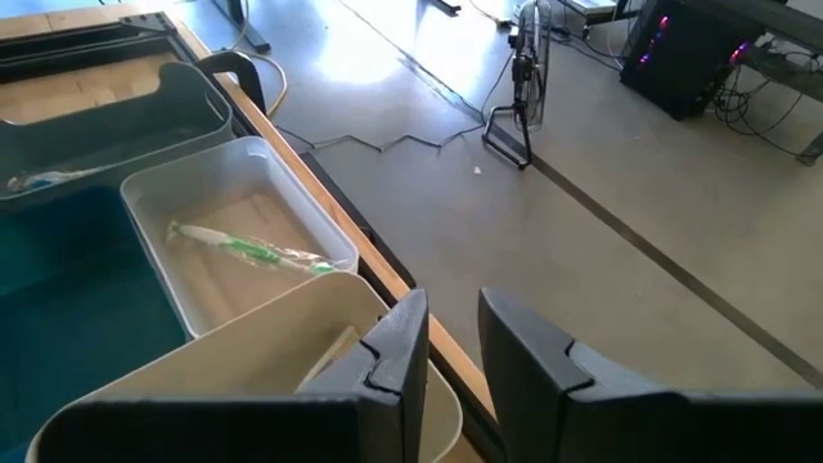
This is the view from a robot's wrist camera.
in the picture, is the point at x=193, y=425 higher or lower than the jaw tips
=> lower
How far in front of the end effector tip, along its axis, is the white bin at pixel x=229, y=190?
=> 30.6 centimetres
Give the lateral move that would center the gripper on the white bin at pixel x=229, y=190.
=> left: 20.2 centimetres
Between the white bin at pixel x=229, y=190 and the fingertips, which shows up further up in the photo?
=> the white bin at pixel x=229, y=190
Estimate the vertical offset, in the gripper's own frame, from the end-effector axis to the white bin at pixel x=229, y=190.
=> down: 5.3 centimetres
